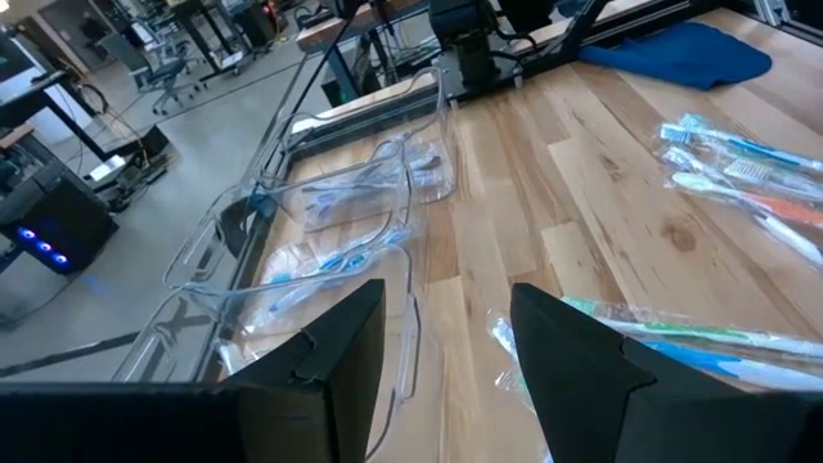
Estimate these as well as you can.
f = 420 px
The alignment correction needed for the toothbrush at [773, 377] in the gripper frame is 209 mm right and 112 mm down.
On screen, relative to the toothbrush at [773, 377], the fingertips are higher.
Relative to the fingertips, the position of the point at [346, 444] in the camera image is lower.
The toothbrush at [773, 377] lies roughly 262 mm from the fingertips.
